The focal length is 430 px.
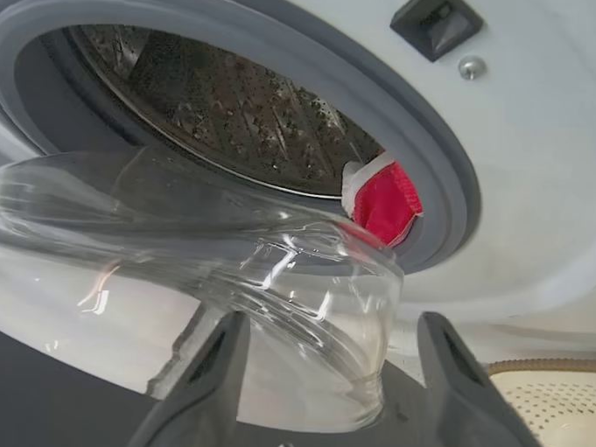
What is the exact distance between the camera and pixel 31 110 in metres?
0.317

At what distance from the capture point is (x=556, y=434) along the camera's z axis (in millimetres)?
462

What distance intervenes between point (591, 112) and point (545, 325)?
9.46 inches

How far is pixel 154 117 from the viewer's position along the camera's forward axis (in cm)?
43.5

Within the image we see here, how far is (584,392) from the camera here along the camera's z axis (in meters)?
0.414

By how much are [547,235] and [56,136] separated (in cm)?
35.0

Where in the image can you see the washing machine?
[591,159]

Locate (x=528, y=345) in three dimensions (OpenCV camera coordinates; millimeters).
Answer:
(230, 120, 404)

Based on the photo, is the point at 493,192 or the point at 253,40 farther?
the point at 493,192

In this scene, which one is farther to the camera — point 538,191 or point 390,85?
point 538,191

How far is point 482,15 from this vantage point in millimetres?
146

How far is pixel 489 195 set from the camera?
23.6 centimetres

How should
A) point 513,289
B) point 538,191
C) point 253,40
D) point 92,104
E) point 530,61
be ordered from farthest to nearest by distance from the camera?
point 92,104, point 513,289, point 538,191, point 253,40, point 530,61

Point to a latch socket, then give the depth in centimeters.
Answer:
(435, 19), 15.5 centimeters

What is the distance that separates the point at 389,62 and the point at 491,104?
0.045 meters

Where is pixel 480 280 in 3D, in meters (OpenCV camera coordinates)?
(0.149, 0.046, 0.341)

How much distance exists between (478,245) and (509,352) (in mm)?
225

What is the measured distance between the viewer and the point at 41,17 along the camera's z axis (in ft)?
0.738

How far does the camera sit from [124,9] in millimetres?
197

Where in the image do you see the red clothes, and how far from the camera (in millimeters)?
[386, 203], 367 millimeters
